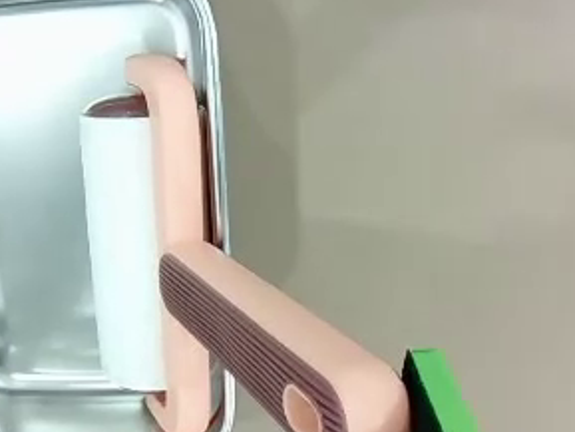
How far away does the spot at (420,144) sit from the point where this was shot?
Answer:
28.4 centimeters or so.
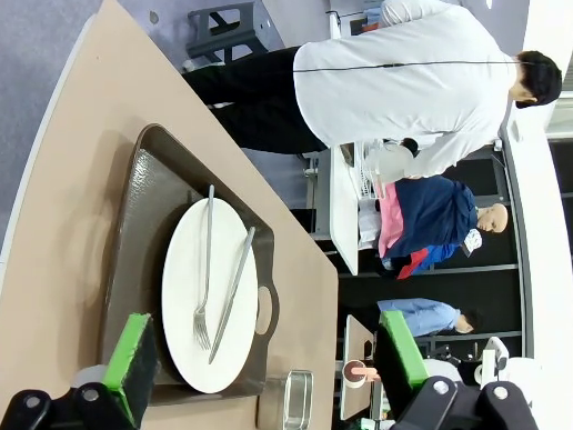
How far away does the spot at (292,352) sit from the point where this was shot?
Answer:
86.0 centimeters or so.
